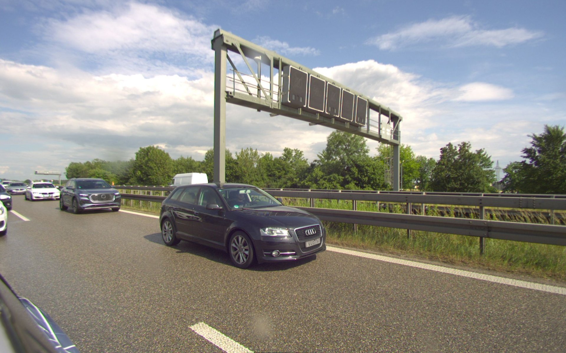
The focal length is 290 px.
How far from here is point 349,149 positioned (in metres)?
37.2

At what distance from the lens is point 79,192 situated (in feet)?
44.4

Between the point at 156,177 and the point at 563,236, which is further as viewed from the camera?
the point at 156,177

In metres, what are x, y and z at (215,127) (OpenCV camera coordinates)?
(-2.77, -2.07, 13.01)

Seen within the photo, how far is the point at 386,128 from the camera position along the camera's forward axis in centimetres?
2466

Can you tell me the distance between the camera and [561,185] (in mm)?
28291

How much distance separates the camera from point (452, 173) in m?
37.4

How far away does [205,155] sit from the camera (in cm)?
6364

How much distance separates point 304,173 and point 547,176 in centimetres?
2614

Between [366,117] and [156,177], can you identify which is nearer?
[366,117]

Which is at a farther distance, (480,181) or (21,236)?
(480,181)

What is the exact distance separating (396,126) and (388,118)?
2.50 meters

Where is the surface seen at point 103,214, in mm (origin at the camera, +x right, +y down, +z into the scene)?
(-8239, 1760, 13856)

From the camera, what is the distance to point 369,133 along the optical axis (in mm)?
22831

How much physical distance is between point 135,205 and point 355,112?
1535cm

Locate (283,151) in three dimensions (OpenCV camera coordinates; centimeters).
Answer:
(93, -480, 6106)

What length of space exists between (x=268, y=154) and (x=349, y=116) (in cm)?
4183

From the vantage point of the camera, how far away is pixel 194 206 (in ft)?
18.5

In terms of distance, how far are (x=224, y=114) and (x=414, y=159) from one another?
1480 inches

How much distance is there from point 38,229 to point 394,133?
26727 millimetres

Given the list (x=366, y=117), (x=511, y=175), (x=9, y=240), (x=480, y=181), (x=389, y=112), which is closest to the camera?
(x=9, y=240)

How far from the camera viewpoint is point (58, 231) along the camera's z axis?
8.71 m

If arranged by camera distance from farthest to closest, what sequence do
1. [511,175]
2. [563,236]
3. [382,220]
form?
[511,175] > [382,220] > [563,236]
